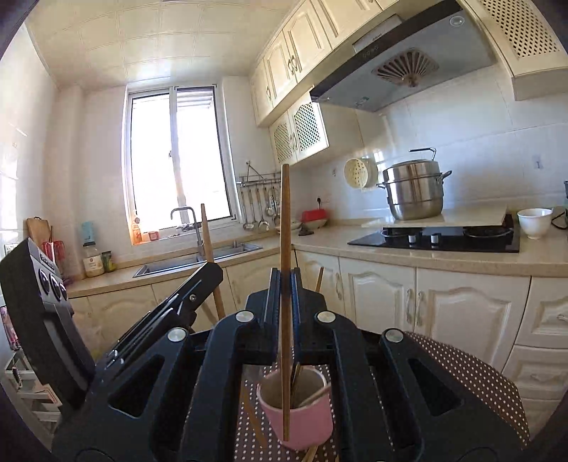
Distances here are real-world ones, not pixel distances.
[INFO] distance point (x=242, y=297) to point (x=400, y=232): 91 cm
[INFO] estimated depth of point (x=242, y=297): 117 cm
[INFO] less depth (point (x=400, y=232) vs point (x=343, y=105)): Point (x=400, y=232)
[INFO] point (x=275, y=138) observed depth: 186 cm
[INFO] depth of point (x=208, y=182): 179 cm
